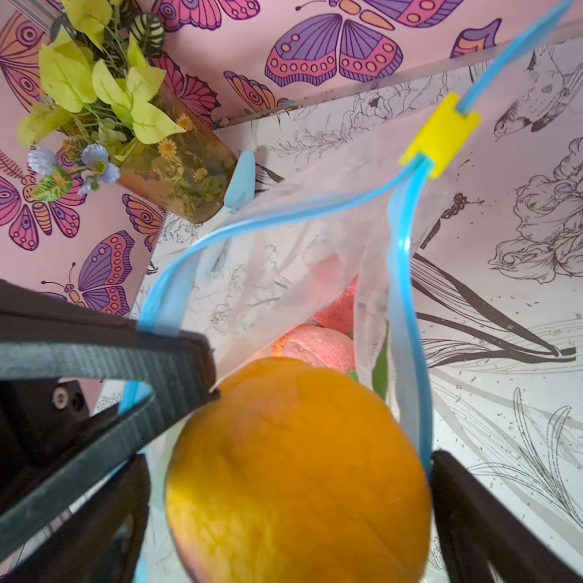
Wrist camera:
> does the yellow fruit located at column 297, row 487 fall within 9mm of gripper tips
nope
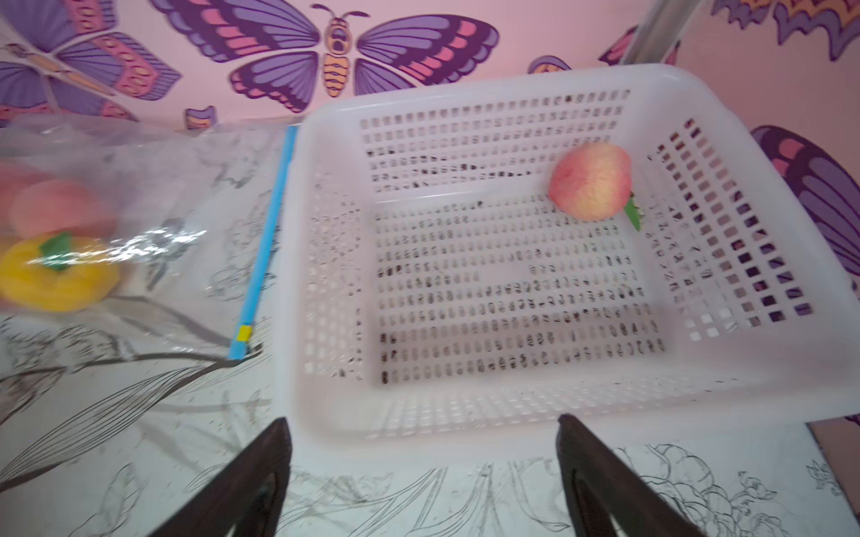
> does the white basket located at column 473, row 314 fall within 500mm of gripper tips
yep
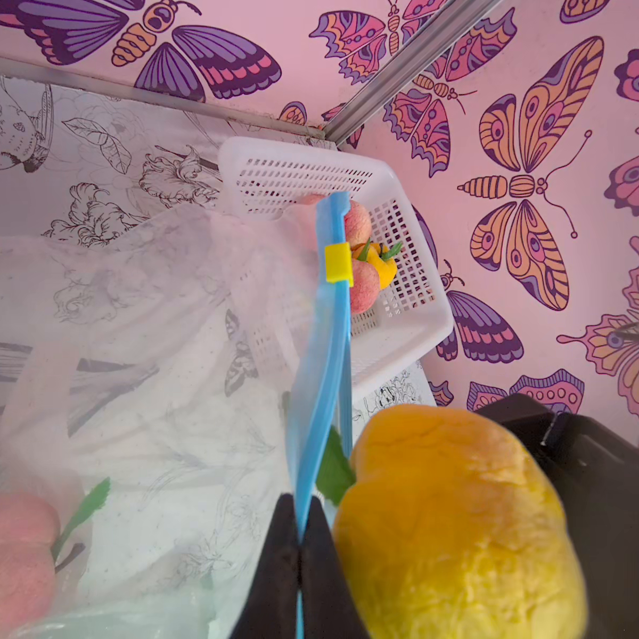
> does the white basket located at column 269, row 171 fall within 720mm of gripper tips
yep
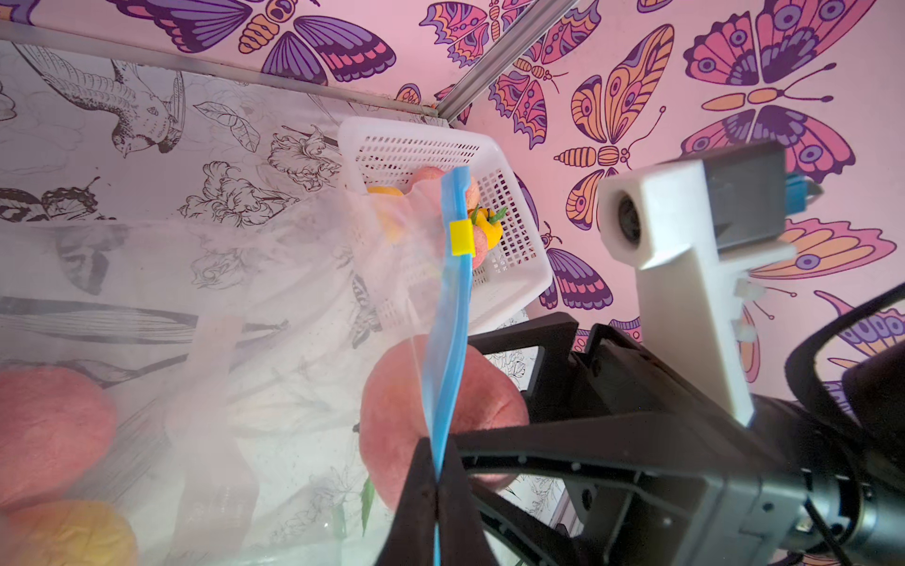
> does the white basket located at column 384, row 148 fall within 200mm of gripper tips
nope
